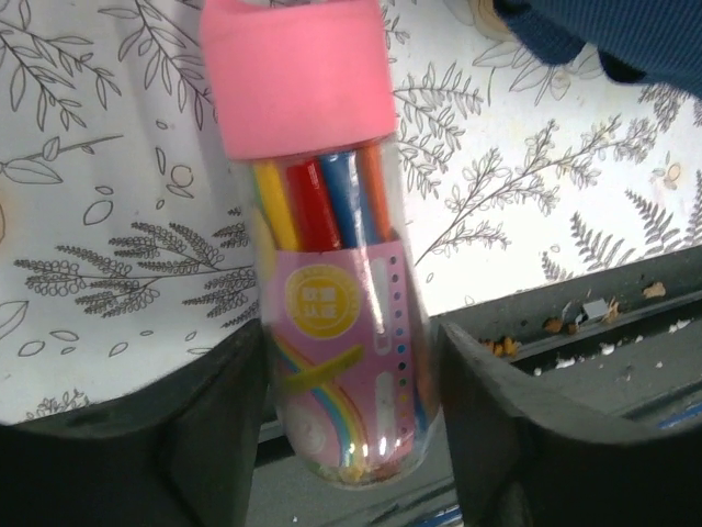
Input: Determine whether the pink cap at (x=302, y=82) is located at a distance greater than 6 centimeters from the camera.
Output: yes
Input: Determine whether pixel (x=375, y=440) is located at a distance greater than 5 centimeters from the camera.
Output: yes
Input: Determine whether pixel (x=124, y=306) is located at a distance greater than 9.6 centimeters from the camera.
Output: yes
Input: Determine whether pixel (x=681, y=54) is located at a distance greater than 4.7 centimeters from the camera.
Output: yes
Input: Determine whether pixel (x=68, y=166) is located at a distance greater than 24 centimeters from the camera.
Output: no
